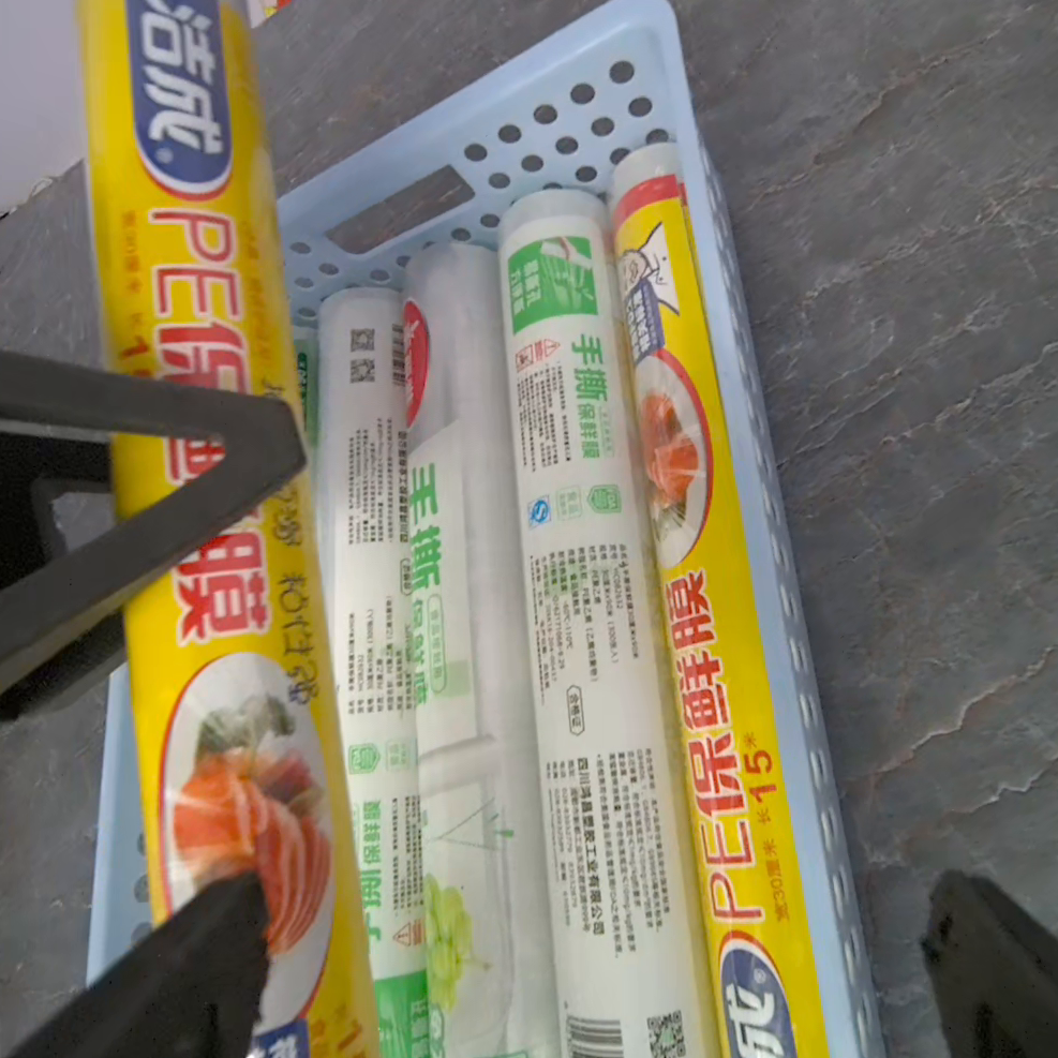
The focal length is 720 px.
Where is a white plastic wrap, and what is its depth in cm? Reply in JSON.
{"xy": [571, 606], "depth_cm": 22.8}
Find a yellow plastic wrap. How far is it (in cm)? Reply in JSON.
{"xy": [223, 606], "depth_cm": 14.2}
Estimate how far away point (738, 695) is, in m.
0.206
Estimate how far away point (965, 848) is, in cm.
20.8
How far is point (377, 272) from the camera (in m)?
0.314
